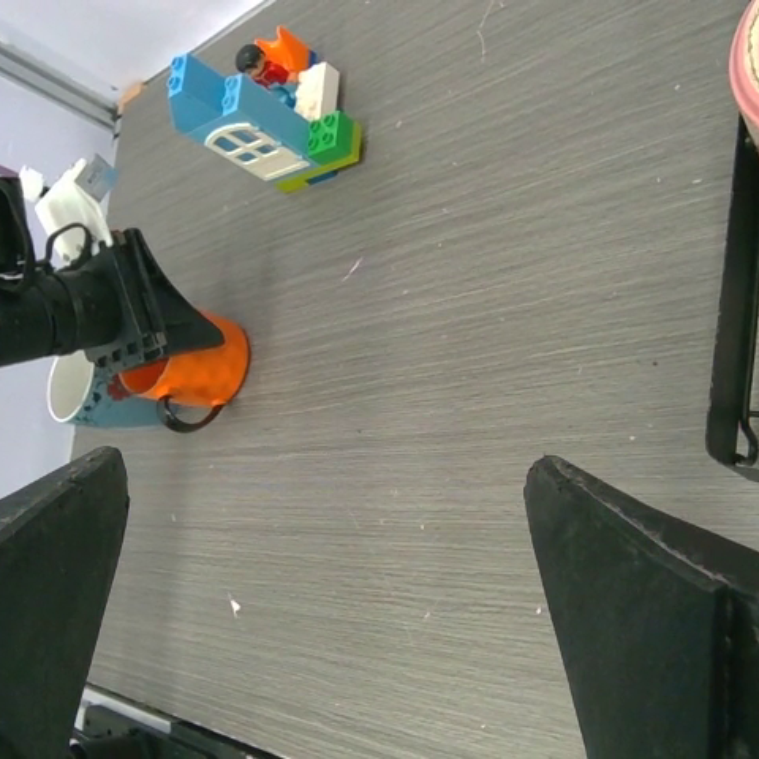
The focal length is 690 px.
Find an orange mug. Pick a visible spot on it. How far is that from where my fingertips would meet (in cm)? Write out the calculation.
Where the fingertips would meet: at (324, 471), depth ≈ 14.9 cm
Orange mug: at (195, 378), depth ≈ 57.4 cm
Ahead = object depth - fingertip depth = 57.4 - 14.9 = 42.5 cm
Right of the fingertips ≈ -11.7 cm
Down from the fingertips ≈ -2.6 cm
Distance = √(ahead² + right² + down²) = √(42.5² + (-11.7)² + (-2.6)²) = 44.2 cm
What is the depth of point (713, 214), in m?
0.373
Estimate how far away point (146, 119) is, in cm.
85.0
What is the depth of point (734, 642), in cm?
7.2
